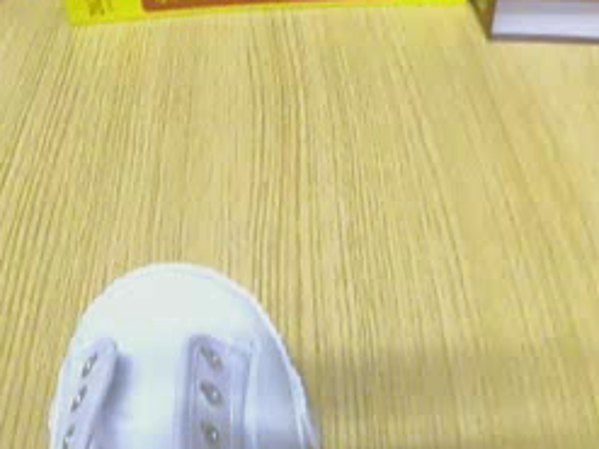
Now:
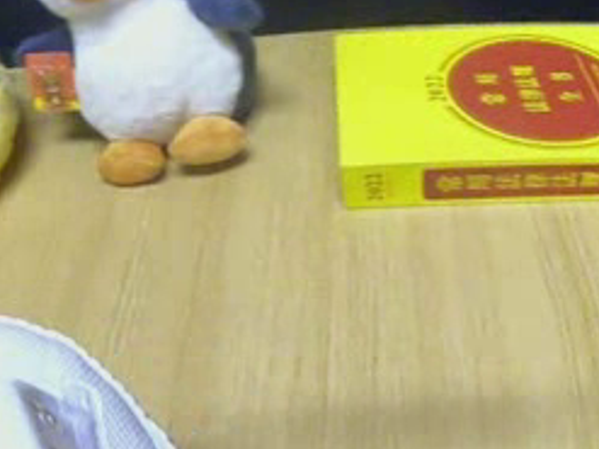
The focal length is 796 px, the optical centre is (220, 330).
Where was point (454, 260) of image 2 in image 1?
[169, 62]
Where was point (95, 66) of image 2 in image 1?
out of view
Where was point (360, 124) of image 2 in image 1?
out of view
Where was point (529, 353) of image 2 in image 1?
[215, 127]
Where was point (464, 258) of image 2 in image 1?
[178, 60]
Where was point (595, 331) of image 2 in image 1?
[289, 107]
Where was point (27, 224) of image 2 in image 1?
out of view
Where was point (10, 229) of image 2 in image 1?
out of view
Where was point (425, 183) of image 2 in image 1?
out of view
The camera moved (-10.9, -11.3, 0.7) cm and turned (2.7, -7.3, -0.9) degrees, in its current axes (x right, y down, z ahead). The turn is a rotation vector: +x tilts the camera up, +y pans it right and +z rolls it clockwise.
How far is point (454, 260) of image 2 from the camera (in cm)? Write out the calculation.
In image 1: (169, 62)
Lens distortion: too large to triangulate
Depth ≈ 43.7 cm
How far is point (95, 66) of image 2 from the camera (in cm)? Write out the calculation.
In image 1: out of view, so can't triangulate
Depth ≈ 49.4 cm
